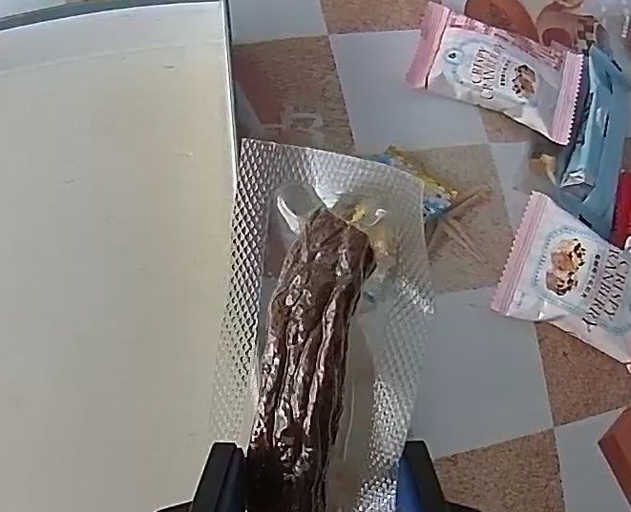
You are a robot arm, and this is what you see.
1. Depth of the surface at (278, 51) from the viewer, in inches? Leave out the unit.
10.3
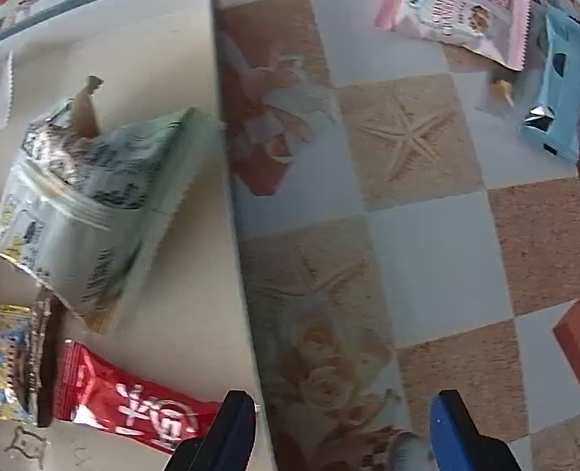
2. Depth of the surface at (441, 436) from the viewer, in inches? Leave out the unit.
3.7
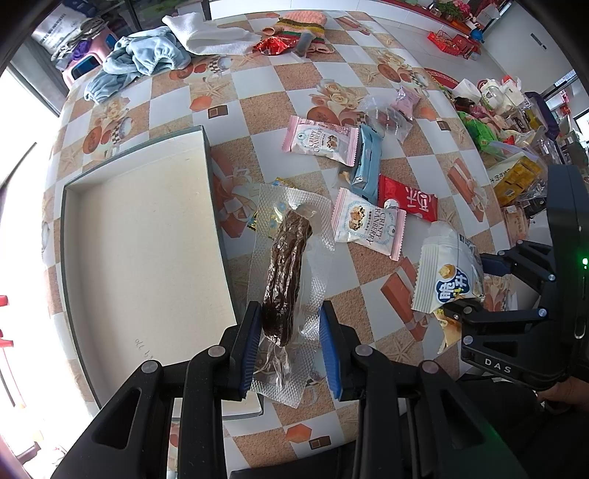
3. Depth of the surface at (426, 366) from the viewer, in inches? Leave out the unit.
2.5
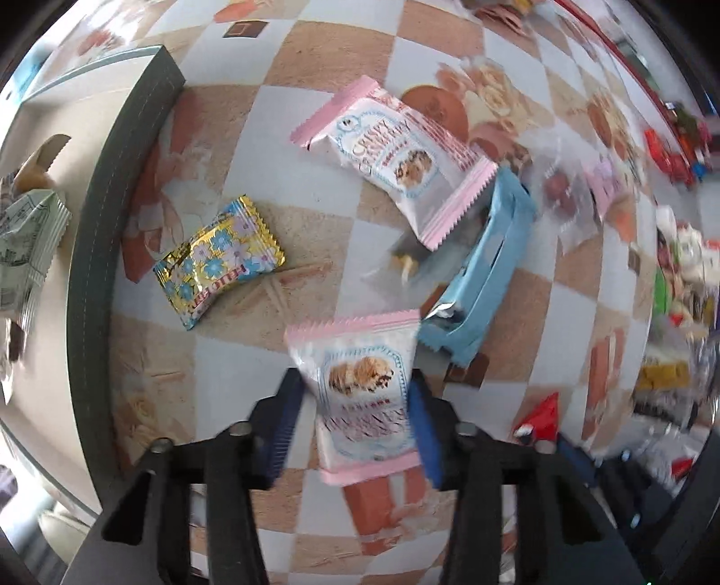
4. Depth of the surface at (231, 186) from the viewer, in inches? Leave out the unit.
4.3
